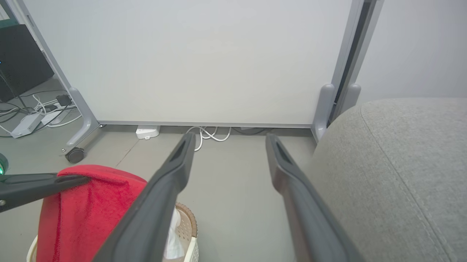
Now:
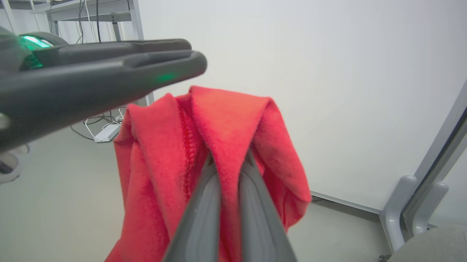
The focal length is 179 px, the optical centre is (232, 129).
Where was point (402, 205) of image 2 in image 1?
[327, 114]
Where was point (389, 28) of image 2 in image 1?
out of view
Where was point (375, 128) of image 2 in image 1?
[289, 43]
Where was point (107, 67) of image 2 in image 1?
moved
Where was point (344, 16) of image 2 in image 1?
out of view
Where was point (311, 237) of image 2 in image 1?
[256, 163]
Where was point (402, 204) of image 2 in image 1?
[326, 113]
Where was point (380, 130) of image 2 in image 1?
[294, 44]
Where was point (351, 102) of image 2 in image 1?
[261, 18]
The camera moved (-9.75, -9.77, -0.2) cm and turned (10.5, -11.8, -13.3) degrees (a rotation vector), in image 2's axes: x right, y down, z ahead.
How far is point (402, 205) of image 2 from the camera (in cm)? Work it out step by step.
In image 1: (327, 114)
Lens distortion: too large to triangulate
Estimated depth: about 54.0 cm
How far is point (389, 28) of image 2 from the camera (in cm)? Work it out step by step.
In image 1: out of view, so can't triangulate
Estimated depth: about 39.2 cm
